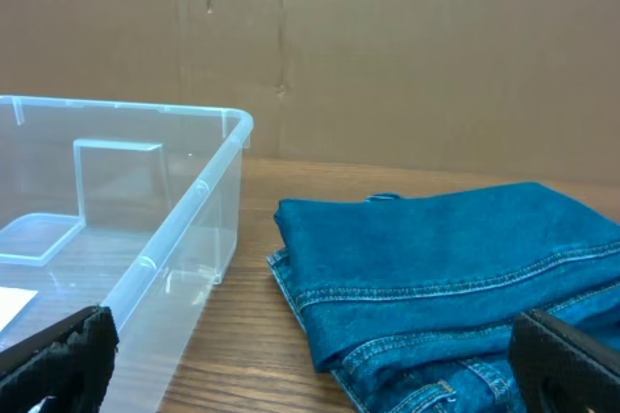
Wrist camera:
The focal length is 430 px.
[request] How far does the arm still need to advance before the fingertips are even with the blue cloth at pixel (411, 275)? Tell me briefly.
[reply] The blue cloth at pixel (411, 275): 7.5 inches.
[request] How far the fingers are from the container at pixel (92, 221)? Answer in a sentence.
[reply] It's 16.8 inches.
[request] In this picture, the blue cloth at pixel (411, 275) is left of the gripper or right? Tell me briefly.
[reply] right
